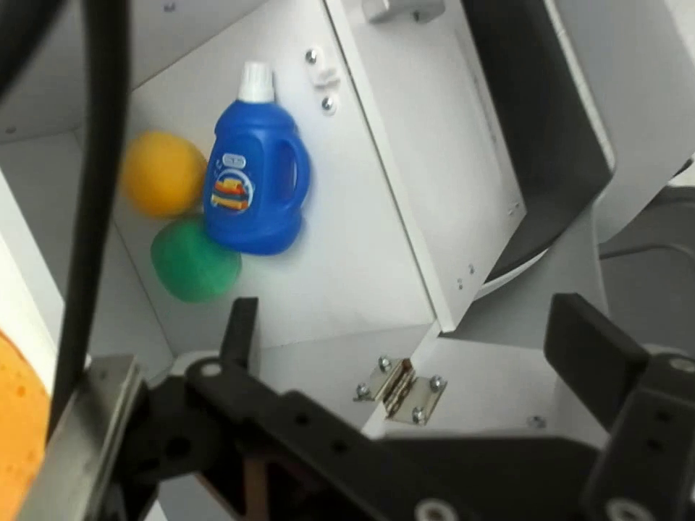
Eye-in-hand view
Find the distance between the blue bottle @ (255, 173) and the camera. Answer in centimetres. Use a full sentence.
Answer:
The blue bottle @ (255, 173) has a depth from the camera of 34.2 centimetres.
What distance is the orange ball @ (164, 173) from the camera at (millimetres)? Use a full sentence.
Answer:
The range from the camera to the orange ball @ (164, 173) is 364 millimetres.
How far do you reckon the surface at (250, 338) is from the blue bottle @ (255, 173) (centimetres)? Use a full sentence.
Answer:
A straight line from the surface at (250, 338) to the blue bottle @ (255, 173) would be 22.9 centimetres long.
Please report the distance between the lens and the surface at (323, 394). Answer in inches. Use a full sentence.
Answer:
The distance from the camera to the surface at (323, 394) is 13.1 inches.
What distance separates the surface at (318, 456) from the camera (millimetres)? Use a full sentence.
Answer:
The depth of the surface at (318, 456) is 81 millimetres.
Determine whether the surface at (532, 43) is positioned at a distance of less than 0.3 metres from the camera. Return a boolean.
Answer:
false
